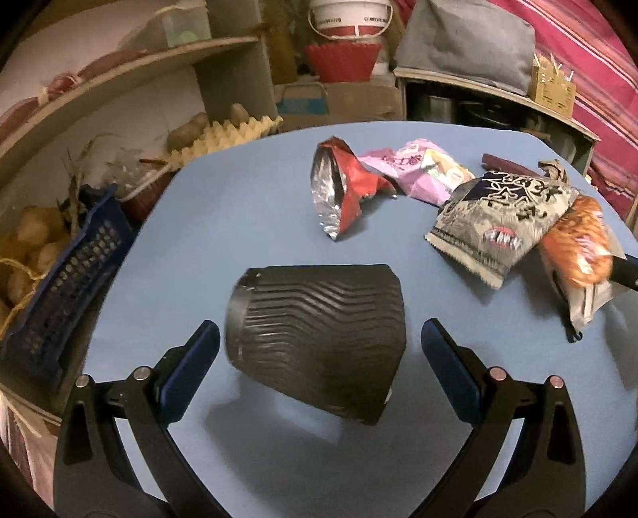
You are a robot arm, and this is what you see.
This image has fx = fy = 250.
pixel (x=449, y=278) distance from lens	155 millimeters
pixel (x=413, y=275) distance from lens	162 millimeters
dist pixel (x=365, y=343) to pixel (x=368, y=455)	68 millimeters
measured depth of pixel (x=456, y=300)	143 millimeters
